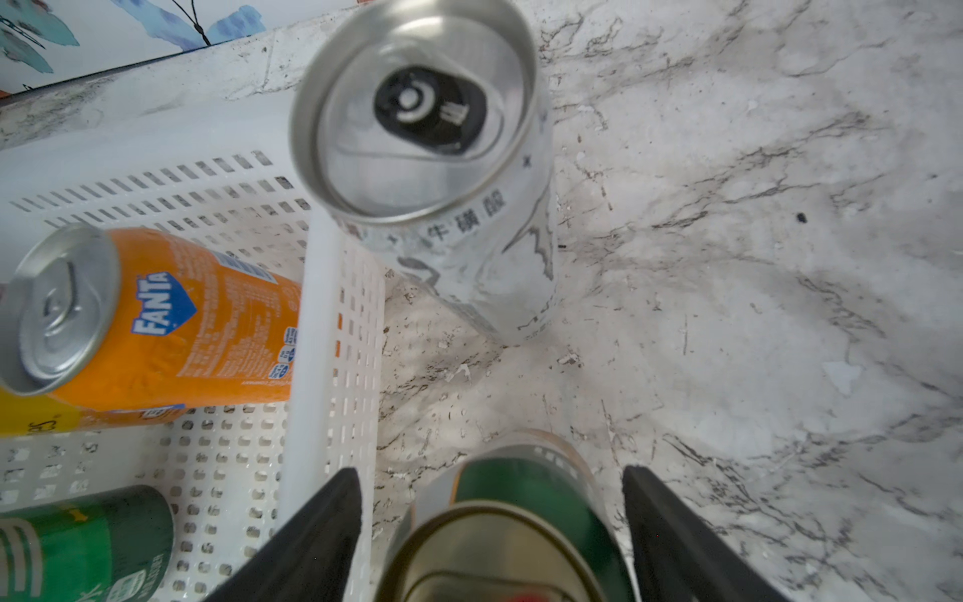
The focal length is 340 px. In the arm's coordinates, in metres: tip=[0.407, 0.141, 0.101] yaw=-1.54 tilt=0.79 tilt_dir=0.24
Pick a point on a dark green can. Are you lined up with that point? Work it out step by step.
Dark green can: at (85, 548)
Spot straight below the gripper: (486, 491)
Error right in the picture ≈ -0.209 m
Error up in the picture ≈ -0.042 m
Picture right, in the arm's axes = (cos(yaw), sin(yaw)) = (cos(-1.54), sin(-1.54)) = (0.031, -1.000)
Picture up, in the arm's axes = (-sin(yaw), cos(yaw)) = (1.000, 0.031)
Move = error right · picture right + error up · picture up = -0.209 · (0.031, -1.000) + (-0.042) · (1.000, 0.031) = (-0.048, 0.208) m
New position = tip + move = (0.407, 0.141) + (-0.048, 0.208) = (0.359, 0.349) m
Distance to move = √((-0.048)² + 0.208²) = 0.213 m
Lined up (within 0.02 m)? 0.213 ≥ 0.02, so no
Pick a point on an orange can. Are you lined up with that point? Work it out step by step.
Orange can: at (142, 320)
Spot straight below the gripper: (486, 491)
Error right in the picture ≈ -0.111 m
Error up in the picture ≈ 0.045 m
Picture right, in the arm's axes = (cos(yaw), sin(yaw)) = (cos(-1.54), sin(-1.54)) = (0.031, -1.000)
Picture up, in the arm's axes = (-sin(yaw), cos(yaw)) = (1.000, 0.031)
Move = error right · picture right + error up · picture up = -0.111 · (0.031, -1.000) + 0.045 · (1.000, 0.031) = (0.042, 0.112) m
New position = tip + move = (0.407, 0.141) + (0.042, 0.112) = (0.449, 0.253) m
Distance to move = √(0.042² + 0.112²) = 0.120 m
Lined up (within 0.02 m)? 0.120 ≥ 0.02, so no
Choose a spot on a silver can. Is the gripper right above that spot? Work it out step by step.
Silver can: at (423, 126)
Spot straight below the gripper: (486, 491)
Error right in the picture ≈ -0.003 m
Error up in the picture ≈ 0.071 m
Picture right, in the arm's axes = (cos(yaw), sin(yaw)) = (cos(-1.54), sin(-1.54)) = (0.031, -1.000)
Picture up, in the arm's axes = (-sin(yaw), cos(yaw)) = (1.000, 0.031)
Move = error right · picture right + error up · picture up = -0.003 · (0.031, -1.000) + 0.071 · (1.000, 0.031) = (0.071, 0.005) m
New position = tip + move = (0.407, 0.141) + (0.071, 0.005) = (0.478, 0.146) m
Distance to move = √(0.071² + 0.005²) = 0.071 m
Lined up (within 0.02 m)? 0.071 ≥ 0.02, so no
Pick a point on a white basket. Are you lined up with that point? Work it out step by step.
White basket: at (188, 172)
Spot straight below the gripper: (486, 491)
Error right in the picture ≈ -0.145 m
Error up in the picture ≈ 0.120 m
Picture right, in the arm's axes = (cos(yaw), sin(yaw)) = (cos(-1.54), sin(-1.54)) = (0.031, -1.000)
Picture up, in the arm's axes = (-sin(yaw), cos(yaw)) = (1.000, 0.031)
Move = error right · picture right + error up · picture up = -0.145 · (0.031, -1.000) + 0.120 · (1.000, 0.031) = (0.116, 0.149) m
New position = tip + move = (0.407, 0.141) + (0.116, 0.149) = (0.523, 0.290) m
Distance to move = √(0.116² + 0.149²) = 0.189 m
Lined up (within 0.02 m)? 0.189 ≥ 0.02, so no
